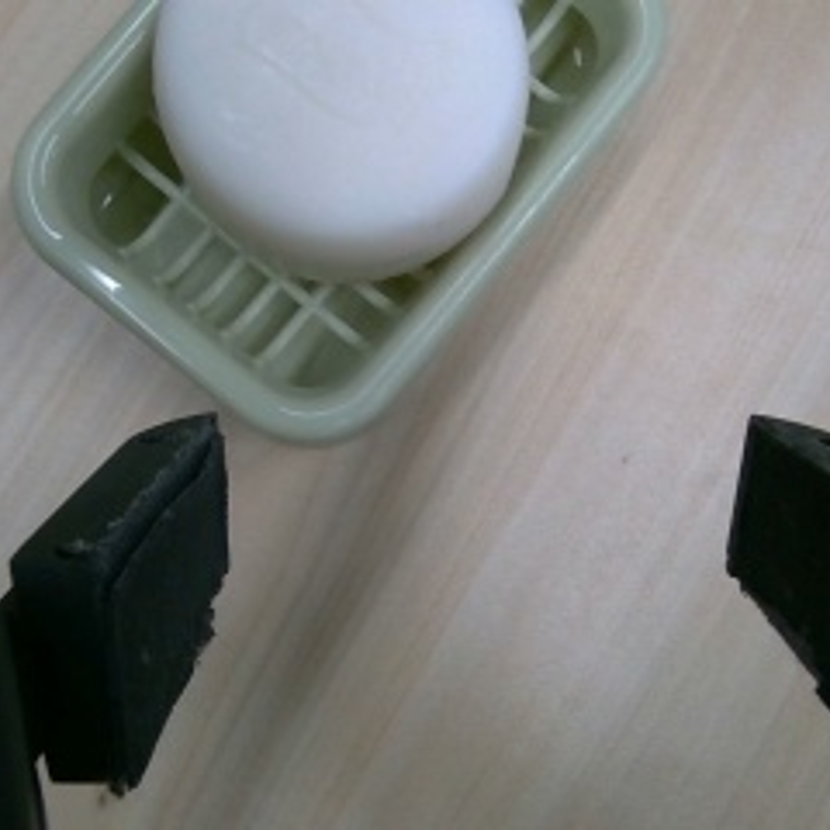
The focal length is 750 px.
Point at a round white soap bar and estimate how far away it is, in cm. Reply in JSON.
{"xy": [340, 105], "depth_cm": 12.2}
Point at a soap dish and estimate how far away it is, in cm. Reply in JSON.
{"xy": [306, 351], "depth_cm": 16.1}
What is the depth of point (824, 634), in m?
0.082
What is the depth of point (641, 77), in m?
0.149
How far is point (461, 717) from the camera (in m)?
0.175
